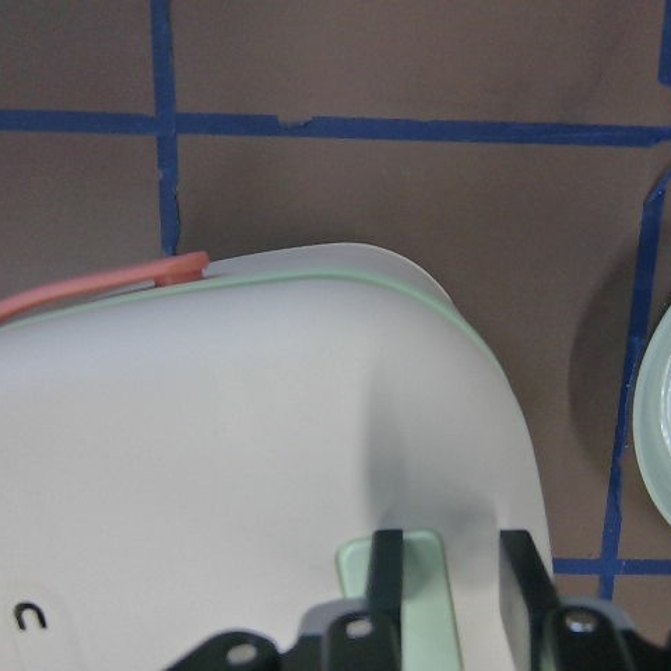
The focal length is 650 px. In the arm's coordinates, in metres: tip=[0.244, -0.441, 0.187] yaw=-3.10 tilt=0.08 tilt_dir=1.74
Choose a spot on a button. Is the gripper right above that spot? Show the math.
Button: at (428, 599)
Spot straight below the gripper: (449, 555)
Offset right in the picture: about -0.005 m
Offset up in the picture: about -0.011 m
Picture right, in the arm's axes = (cos(yaw), sin(yaw)) = (cos(-3.10), sin(-3.10)) = (-0.999, -0.042)
Picture up, in the arm's axes = (-sin(yaw), cos(yaw)) = (0.042, -0.999)
Move = offset right * picture right + offset up * picture up = -0.005 * (-0.999, -0.042) + (-0.011) * (0.042, -0.999) = (0.005, 0.011) m
New position = tip + move = (0.244, -0.441) + (0.005, 0.011) = (0.249, -0.430) m
Length of the move = sqrt(0.005^2 + 0.011^2) = 0.012 m
Lined up (within 0.02 m)? 0.012 < 0.02, so yes
